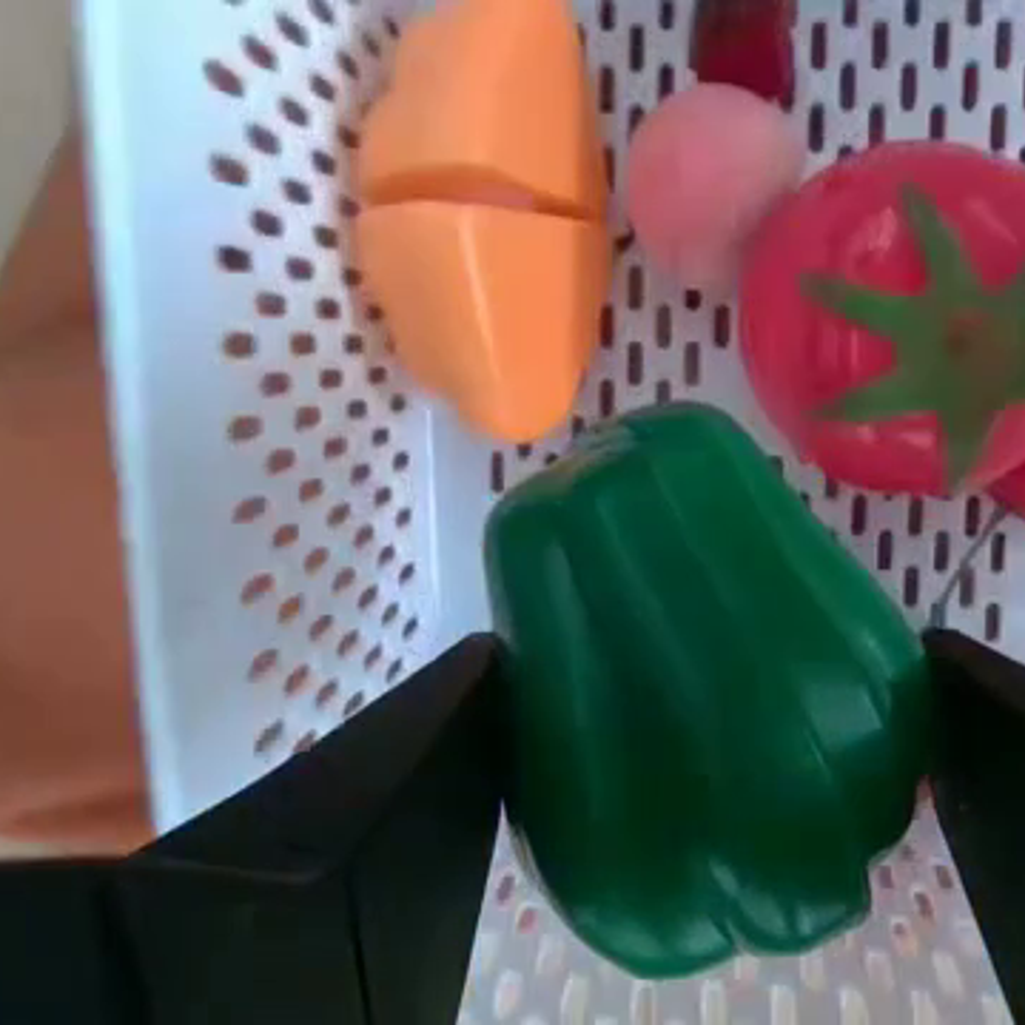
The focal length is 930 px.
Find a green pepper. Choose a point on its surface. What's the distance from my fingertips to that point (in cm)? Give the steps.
Where the fingertips would meet: pixel (724, 670), depth ≈ 10.9 cm
Green pepper: pixel (698, 684), depth ≈ 8.3 cm
Ahead = object depth - fingertip depth = 8.3 - 10.9 = -2.6 cm
Right of the fingertips ≈ -0.5 cm
Down from the fingertips ≈ -0.3 cm
Straight-line distance = √(ahead² + right² + down²) = √((-2.6)² + (-0.5)² + (-0.3)²) = 2.7 cm
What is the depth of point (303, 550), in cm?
13.8
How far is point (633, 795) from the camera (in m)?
0.084
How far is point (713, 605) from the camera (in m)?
0.085
